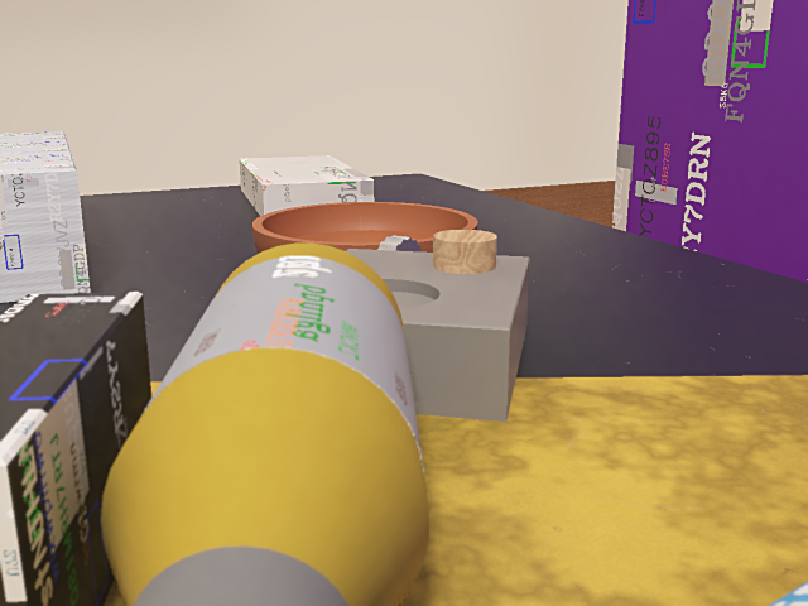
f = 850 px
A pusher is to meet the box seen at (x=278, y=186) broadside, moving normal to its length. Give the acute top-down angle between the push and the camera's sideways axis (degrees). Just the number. 17
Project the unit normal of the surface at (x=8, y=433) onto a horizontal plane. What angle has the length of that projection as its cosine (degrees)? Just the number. 90
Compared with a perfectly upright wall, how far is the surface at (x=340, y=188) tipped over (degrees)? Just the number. 1
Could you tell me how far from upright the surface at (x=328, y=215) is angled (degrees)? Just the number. 6
